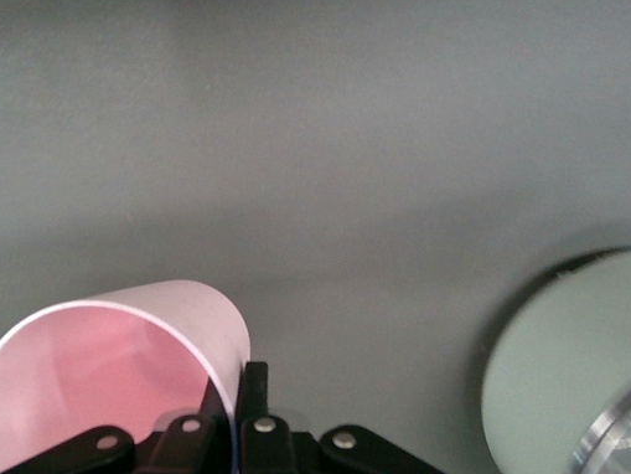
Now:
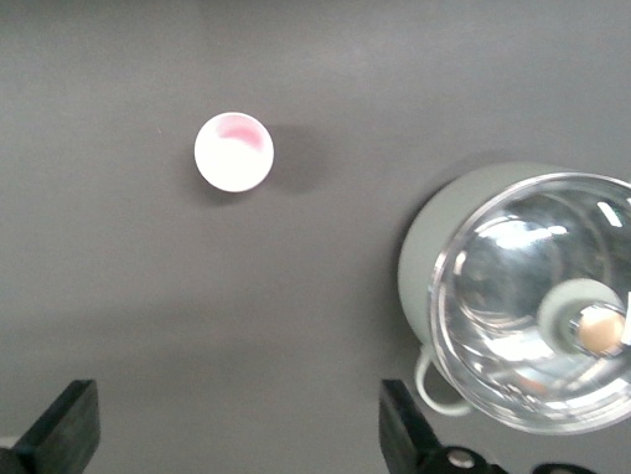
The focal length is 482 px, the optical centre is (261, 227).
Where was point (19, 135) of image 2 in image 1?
out of view
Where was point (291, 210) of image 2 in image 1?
[329, 317]
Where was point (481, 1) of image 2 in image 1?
[615, 3]
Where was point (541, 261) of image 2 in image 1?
out of view
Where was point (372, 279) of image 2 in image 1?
[441, 399]
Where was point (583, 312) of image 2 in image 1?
out of view
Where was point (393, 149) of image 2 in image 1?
[473, 228]
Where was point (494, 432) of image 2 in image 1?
out of view
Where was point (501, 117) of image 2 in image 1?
out of view
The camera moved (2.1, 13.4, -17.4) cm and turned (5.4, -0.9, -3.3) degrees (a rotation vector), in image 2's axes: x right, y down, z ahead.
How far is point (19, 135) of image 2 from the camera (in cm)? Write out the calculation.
Match in image 1: out of view, so can't triangulate
Depth ≈ 55.4 cm
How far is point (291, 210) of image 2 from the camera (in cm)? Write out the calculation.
Match in image 1: (329, 317)
Lens distortion: small
Without the rotation = (329, 317) rotated by (-5.4, 0.9, 3.3) degrees = (332, 369)
Parallax in y = 369 - 210 = 159 px
Pixels from centre = 369 - 227 = 142 px
Depth = (focal length * move down - pixels from centre * move ahead) / parallax = (482 * 13.4 - 142 * (-17.4)) / 159 = (6458.8 - (-2470.8)) / 159 = 8929.6 / 159 = 56.2 cm
